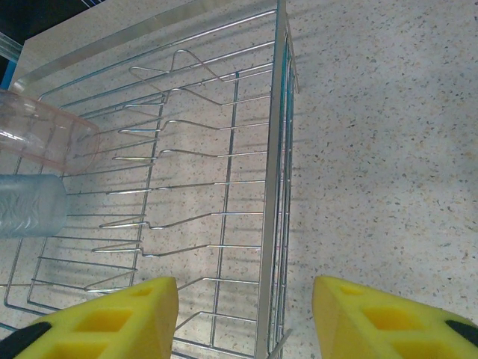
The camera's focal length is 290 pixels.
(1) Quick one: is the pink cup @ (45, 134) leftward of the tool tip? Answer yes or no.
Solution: Yes.
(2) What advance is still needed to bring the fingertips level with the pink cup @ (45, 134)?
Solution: 28.6 centimetres.
